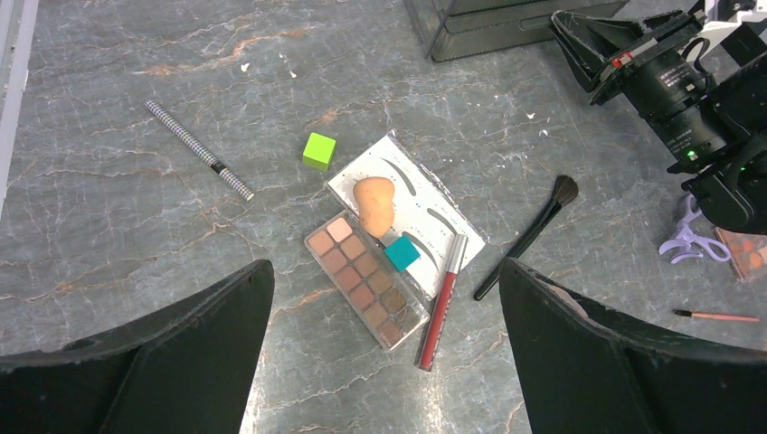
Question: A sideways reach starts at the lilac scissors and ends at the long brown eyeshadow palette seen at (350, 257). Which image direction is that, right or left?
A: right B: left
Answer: B

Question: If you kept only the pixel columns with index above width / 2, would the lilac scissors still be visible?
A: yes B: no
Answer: A

